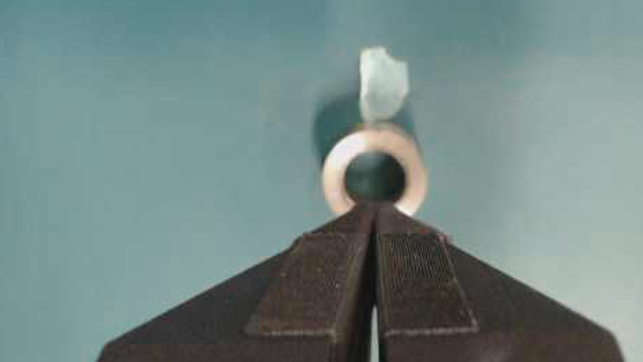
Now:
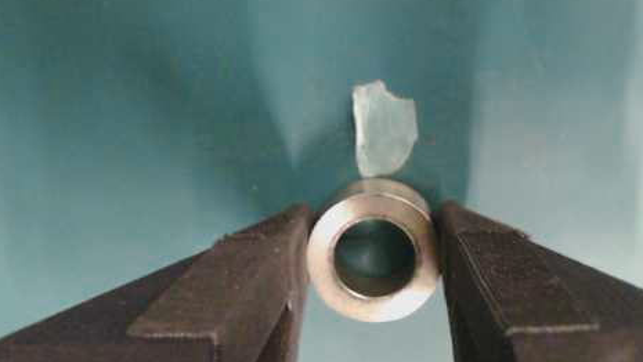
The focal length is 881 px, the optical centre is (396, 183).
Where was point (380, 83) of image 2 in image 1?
[382, 48]
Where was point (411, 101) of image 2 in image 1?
[404, 63]
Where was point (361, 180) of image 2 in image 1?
[364, 122]
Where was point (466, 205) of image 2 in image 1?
[442, 144]
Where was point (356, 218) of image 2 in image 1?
[360, 150]
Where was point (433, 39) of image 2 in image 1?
[422, 18]
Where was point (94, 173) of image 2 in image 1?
[164, 109]
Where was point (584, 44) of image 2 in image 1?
[532, 27]
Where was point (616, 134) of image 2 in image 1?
[554, 95]
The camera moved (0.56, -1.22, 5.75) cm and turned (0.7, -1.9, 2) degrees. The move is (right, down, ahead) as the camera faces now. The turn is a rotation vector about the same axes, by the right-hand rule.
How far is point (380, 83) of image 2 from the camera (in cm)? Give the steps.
Same point in image 1: (382, 48)
Lens distortion: small
Without the rotation = (382, 48) rotated by (-0.7, 1.9, -2) degrees = (407, 59)
Shift in x = 407 - 380 = 27 px
Pixels from centre = 407 - 396 = 11 px
Depth = (focal length · move right - pixels from centre · move ahead) / shift = (881 · 0.56 - 11 · 5.75) / 27 = (493.36 - 63.25) / 27 = 430.11 / 27 = 15.9 cm
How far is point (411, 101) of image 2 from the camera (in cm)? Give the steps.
Same point in image 1: (404, 63)
Lens distortion: small
Without the rotation = (404, 63) rotated by (-0.7, 1.9, -2) degrees = (429, 73)
Shift in y = 73 - 101 = -28 px
Pixels from centre = 73 - 183 = -110 px
Depth = (focal length · move down - pixels from centre · move ahead) / shift = (881 · (-1.22) - (-110) · 5.75) / (-28) = (-1074.82 - (-632.5)) / (-28) = -442.32 / (-28) = 15.8 cm
